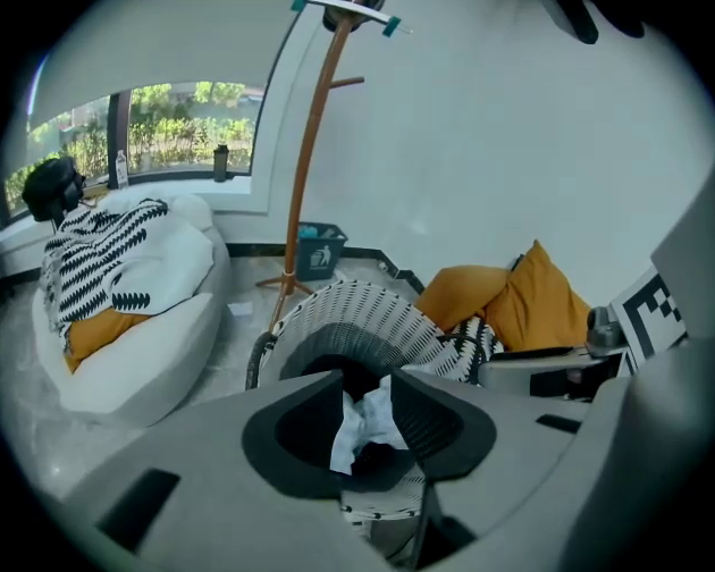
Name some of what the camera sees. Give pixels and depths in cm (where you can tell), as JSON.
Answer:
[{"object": "wooden coat stand", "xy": [302, 166], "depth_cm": 38.6}, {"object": "cloth", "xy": [362, 427]}, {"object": "basket", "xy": [360, 309], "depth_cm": 45.7}, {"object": "small bin", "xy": [318, 251], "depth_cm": 82.8}]

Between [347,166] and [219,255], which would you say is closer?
[219,255]

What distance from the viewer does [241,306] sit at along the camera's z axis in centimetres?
67.1

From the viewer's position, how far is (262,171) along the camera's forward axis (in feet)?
2.20

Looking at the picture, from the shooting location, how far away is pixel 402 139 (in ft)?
2.58

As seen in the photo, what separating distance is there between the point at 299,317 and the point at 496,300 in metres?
0.60

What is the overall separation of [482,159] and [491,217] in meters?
0.34

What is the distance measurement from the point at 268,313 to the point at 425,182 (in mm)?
1210

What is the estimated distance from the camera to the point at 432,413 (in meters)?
0.06

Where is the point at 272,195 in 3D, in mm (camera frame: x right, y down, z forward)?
(-430, -458, 768)

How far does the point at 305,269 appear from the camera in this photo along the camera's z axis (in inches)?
34.02

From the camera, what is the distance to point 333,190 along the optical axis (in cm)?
87.5

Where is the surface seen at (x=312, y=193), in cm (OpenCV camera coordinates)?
(-24.2, -49.6, 84.4)

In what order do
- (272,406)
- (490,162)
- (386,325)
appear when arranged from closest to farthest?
(272,406)
(386,325)
(490,162)

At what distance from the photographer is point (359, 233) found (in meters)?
1.14

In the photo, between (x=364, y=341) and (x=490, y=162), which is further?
(x=490, y=162)

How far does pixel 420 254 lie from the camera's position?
1129mm

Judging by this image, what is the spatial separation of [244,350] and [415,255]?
1118 mm
